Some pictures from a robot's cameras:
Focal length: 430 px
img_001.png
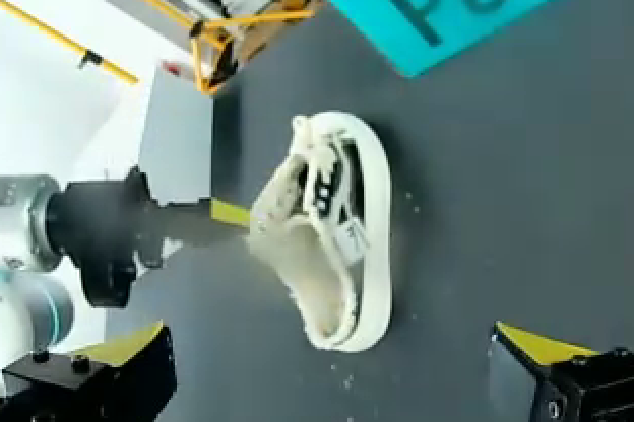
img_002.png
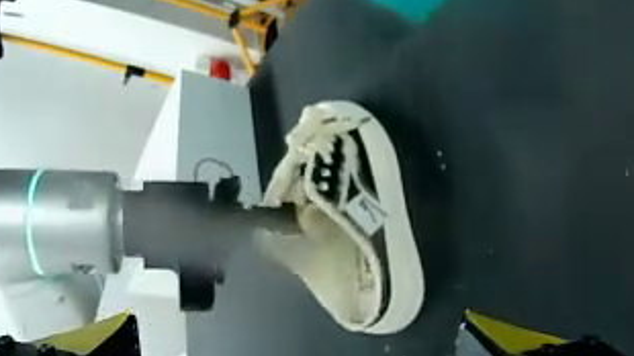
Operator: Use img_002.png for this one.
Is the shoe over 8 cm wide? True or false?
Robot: True
